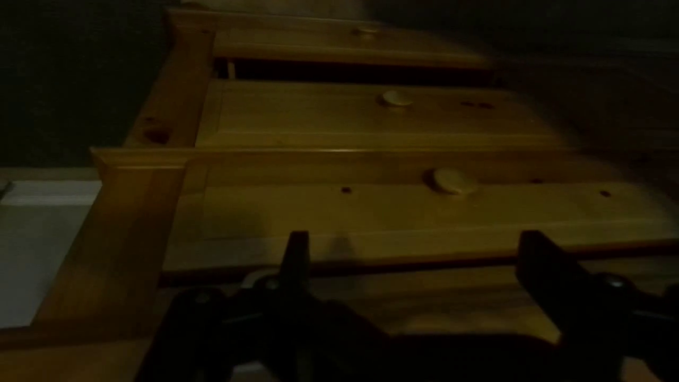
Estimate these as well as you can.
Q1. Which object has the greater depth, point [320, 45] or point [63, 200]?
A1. Point [63, 200]

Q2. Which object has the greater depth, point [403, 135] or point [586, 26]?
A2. Point [586, 26]

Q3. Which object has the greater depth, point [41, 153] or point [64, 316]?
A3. Point [41, 153]

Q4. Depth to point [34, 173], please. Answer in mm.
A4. Roughly 1006 mm

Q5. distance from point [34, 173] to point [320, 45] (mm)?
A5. Roughly 851 mm

